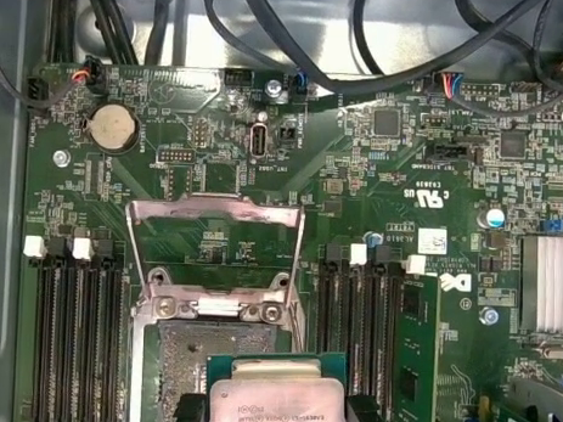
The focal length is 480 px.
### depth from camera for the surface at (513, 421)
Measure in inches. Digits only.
7.3

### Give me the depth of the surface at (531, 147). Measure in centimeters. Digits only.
22.7

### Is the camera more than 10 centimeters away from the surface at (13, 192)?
yes

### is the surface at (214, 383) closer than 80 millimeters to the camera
no

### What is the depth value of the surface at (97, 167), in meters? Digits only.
0.213

